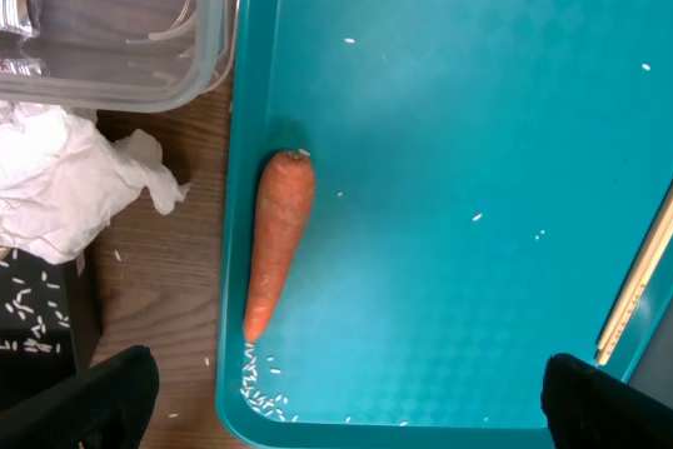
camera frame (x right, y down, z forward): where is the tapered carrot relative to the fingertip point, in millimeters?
(-31, -53, 112)
